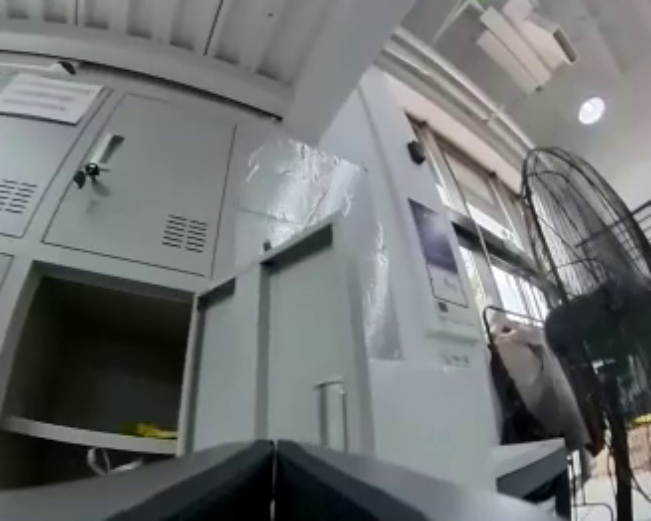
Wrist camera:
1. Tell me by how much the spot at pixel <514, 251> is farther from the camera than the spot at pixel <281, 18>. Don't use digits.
One hundred ninety-seven centimetres.
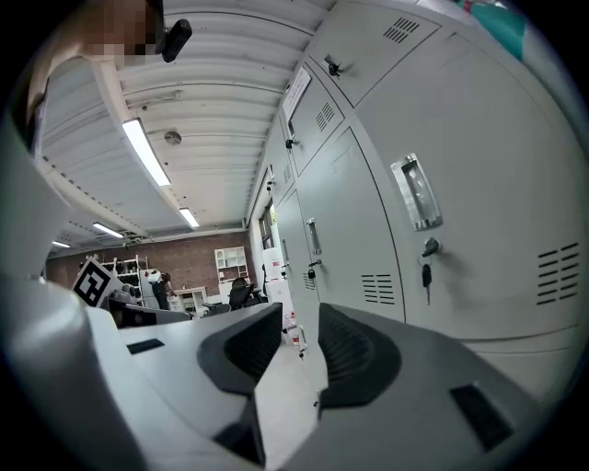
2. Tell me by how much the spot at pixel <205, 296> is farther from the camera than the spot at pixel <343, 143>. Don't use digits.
Three hundred twenty-five centimetres.
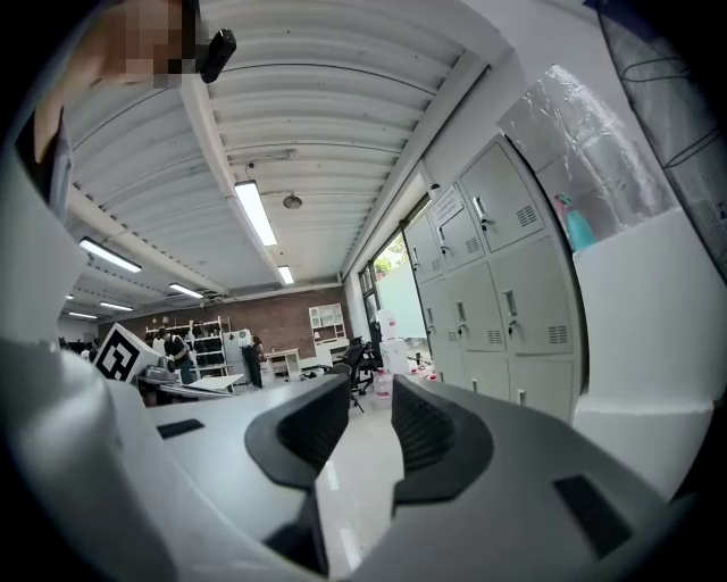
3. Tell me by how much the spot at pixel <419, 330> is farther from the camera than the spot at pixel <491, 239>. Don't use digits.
One hundred ninety-five centimetres.
